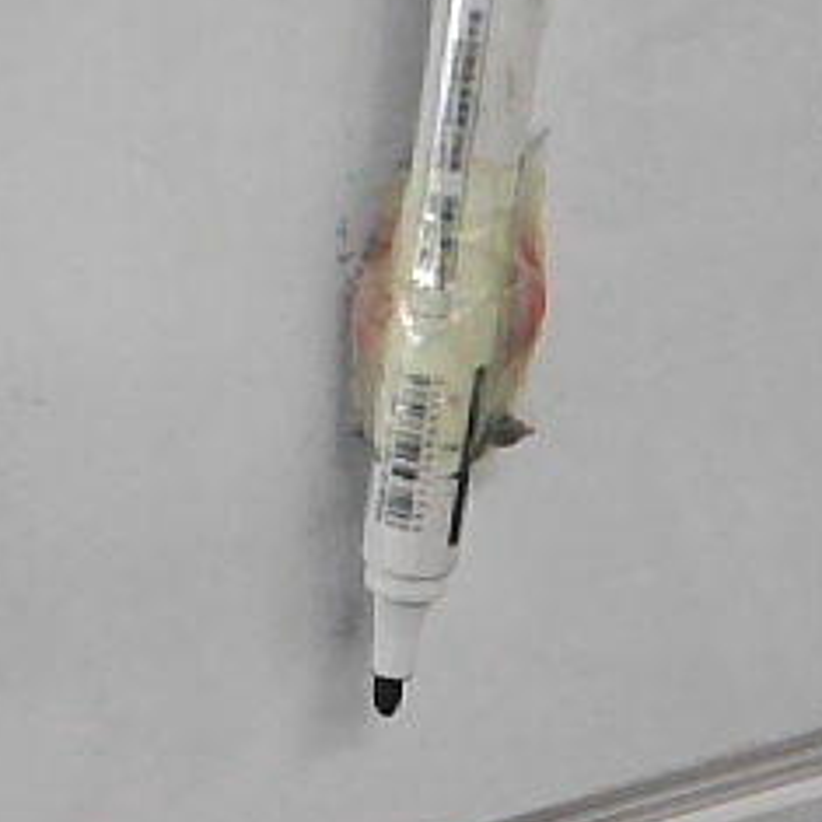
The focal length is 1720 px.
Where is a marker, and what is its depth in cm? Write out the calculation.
Pixel: (452, 362)
Endpoints: (398, 225), (519, 241)
Size in pixels = √((519 - 398)² + (241 - 225)²) = 122 px
Real size ≈ 1.7 cm
Depth = focal length · real size / size in pixels = 1720 · 1.7 / 122 = 24.0 cm
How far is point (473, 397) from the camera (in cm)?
24.7
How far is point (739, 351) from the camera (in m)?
0.28
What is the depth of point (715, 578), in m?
0.29
